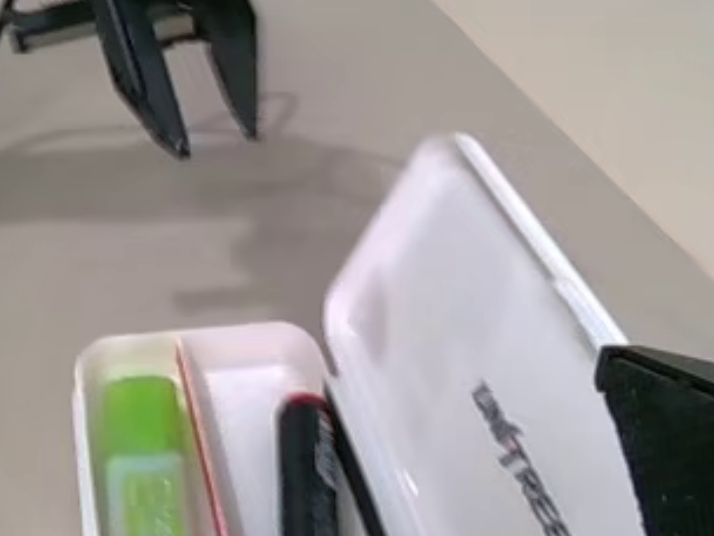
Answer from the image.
depth of point [92, 469]
(in centimetres)

29.4

ok so point [656, 224] and point [304, 320], which one is further away from the camera in this shot

point [656, 224]

How far into the scene is point [287, 389], counting from the camera in centimetres?

33.2

What is the depth value of point [456, 440] in centimetres?

27.0

Point [379, 337] — depth in centimetres?

30.7

How far off is point [125, 62] from whoever took this picture in centimetres?

29.5

How far are point [287, 389] and point [125, 62] from each other in centimetres?

12.7

